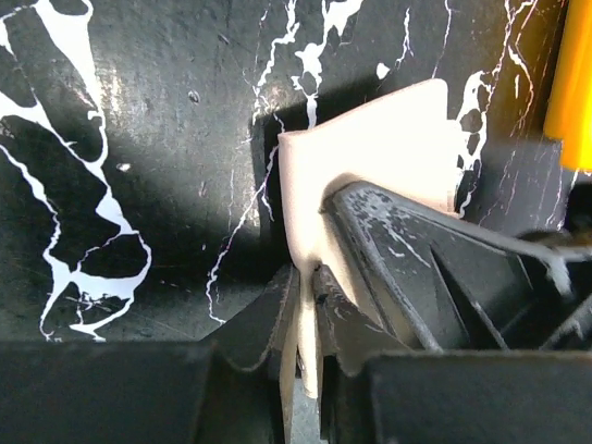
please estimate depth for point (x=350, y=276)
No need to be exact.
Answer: roughly 6 inches
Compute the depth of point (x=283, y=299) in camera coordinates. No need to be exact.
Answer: roughly 4 inches
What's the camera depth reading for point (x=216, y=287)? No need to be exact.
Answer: roughly 5 inches
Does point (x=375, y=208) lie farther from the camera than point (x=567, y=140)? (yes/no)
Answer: no
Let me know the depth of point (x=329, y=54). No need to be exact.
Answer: roughly 5 inches
